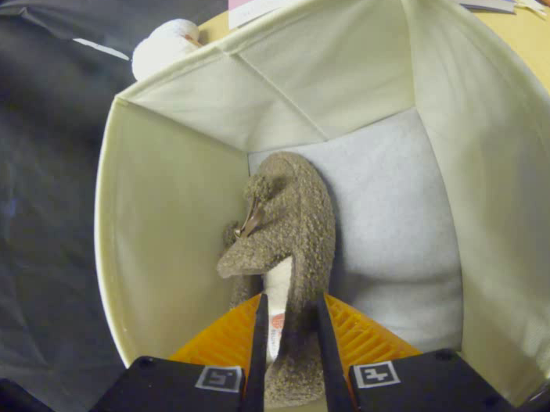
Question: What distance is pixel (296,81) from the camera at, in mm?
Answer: 134 millimetres

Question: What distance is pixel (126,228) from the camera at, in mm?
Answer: 139 millimetres

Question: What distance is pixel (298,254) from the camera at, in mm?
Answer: 166 millimetres

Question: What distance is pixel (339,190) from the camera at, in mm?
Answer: 230 millimetres

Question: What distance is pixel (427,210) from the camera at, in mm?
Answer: 189 millimetres

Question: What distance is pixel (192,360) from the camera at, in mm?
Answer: 78 millimetres

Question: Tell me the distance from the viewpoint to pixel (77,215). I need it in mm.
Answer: 475 millimetres

